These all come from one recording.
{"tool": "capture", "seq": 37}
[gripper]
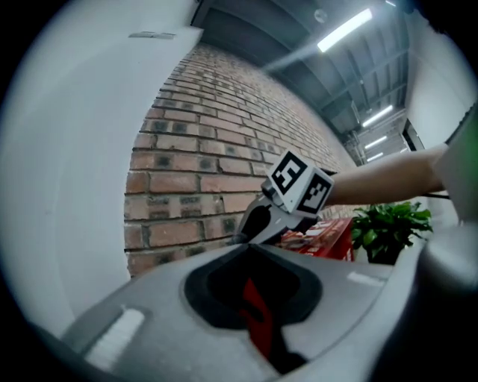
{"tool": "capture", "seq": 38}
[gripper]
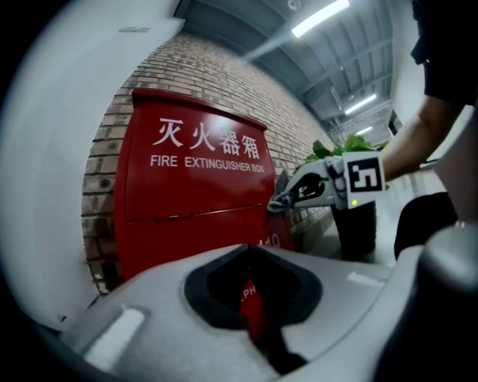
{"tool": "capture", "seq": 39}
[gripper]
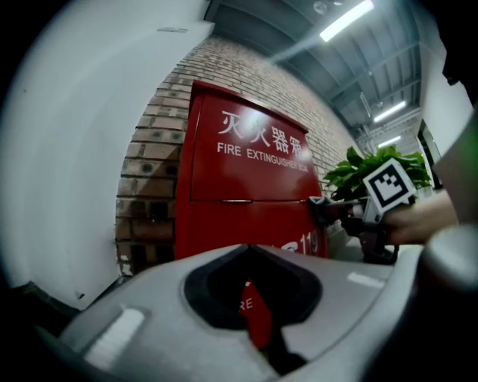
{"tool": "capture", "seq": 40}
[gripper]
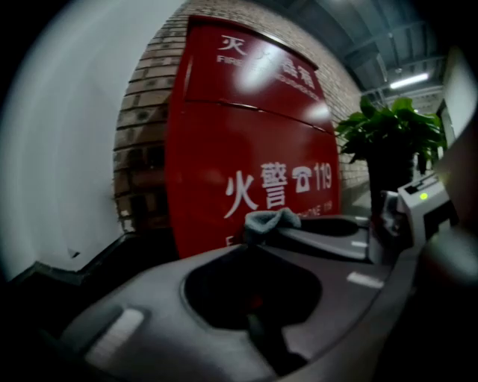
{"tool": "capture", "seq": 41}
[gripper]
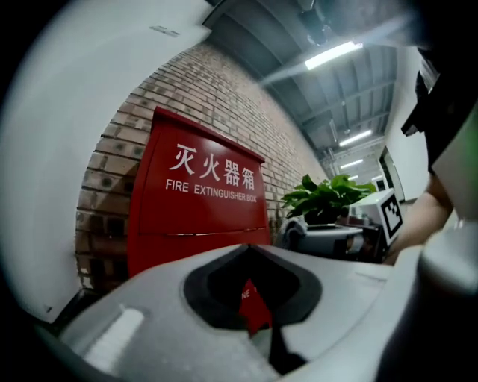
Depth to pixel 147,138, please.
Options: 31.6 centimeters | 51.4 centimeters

31.6 centimeters

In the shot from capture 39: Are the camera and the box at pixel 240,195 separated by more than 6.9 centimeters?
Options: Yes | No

Yes

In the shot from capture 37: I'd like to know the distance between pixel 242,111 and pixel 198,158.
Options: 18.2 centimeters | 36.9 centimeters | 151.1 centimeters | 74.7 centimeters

36.9 centimeters

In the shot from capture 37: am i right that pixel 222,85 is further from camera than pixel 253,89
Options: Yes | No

No

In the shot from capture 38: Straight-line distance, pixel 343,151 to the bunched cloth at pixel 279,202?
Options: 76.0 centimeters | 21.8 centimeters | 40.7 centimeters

40.7 centimeters

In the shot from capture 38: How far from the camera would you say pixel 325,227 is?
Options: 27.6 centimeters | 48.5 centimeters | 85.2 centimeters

85.2 centimeters

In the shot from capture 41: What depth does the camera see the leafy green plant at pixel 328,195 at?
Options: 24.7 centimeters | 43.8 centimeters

43.8 centimeters

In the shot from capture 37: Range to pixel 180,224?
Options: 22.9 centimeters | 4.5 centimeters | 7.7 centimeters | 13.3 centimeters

22.9 centimeters

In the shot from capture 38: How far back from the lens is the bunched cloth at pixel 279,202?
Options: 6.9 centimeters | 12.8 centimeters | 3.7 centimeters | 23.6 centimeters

23.6 centimeters

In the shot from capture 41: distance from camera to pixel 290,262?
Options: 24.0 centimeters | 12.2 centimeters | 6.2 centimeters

6.2 centimeters

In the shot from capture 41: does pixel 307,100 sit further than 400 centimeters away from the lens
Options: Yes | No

No

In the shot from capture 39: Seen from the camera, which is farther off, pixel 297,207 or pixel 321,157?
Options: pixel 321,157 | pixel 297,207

pixel 321,157

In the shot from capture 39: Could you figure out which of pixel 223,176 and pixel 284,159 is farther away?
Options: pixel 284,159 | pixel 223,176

pixel 284,159

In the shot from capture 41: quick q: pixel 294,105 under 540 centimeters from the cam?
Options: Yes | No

Yes

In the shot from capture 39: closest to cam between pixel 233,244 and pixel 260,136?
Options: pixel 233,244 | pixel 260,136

pixel 233,244

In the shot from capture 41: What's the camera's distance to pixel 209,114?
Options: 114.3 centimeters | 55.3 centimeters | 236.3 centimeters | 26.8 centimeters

55.3 centimeters

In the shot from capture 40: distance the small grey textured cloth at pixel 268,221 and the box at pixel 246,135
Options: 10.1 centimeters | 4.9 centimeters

10.1 centimeters

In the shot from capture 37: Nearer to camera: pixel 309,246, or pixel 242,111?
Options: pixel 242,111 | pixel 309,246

pixel 309,246

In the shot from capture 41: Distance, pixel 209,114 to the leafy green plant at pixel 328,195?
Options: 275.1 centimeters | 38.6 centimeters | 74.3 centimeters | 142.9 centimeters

74.3 centimeters

